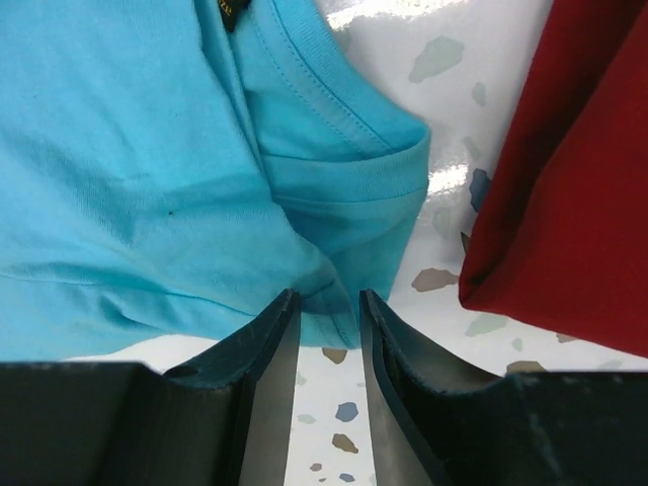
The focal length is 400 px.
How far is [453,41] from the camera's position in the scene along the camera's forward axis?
138 millimetres

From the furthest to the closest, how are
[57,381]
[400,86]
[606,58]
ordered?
1. [400,86]
2. [606,58]
3. [57,381]

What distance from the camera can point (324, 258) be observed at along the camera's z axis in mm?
157

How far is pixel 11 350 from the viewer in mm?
184

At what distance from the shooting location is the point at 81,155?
6.15 inches

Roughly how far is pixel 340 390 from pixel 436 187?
0.121 metres

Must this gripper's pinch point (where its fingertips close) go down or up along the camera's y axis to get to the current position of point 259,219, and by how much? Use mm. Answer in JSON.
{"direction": "up", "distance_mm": 29}

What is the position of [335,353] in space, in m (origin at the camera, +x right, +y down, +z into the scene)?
(0.002, 0.054, 0.205)

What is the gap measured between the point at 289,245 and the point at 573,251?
9.7 cm

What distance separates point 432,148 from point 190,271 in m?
0.108

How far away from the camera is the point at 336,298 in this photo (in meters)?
0.164

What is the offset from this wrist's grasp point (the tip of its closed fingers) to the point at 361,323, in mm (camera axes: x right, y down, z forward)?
(12, 8, -9)

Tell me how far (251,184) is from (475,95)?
0.090 m

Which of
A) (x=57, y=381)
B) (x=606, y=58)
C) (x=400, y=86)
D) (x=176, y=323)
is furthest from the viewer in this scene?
(x=176, y=323)

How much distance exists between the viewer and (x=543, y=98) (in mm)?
133

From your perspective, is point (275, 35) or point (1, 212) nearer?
point (275, 35)

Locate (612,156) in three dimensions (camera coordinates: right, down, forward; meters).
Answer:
(0.078, -0.026, 0.109)

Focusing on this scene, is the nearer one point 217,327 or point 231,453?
point 231,453

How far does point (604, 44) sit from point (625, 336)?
0.098 metres

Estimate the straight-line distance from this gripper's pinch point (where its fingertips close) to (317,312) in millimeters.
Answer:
20

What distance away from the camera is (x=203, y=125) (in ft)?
0.474

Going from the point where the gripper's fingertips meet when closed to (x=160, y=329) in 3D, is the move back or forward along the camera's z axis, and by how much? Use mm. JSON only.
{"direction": "forward", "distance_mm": 31}

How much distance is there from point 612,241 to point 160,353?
0.209 m

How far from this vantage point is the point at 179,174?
15.3 cm

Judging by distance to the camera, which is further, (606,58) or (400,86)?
(400,86)

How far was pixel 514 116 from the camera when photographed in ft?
0.468

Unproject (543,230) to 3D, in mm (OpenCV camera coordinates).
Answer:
(66, -6, 124)
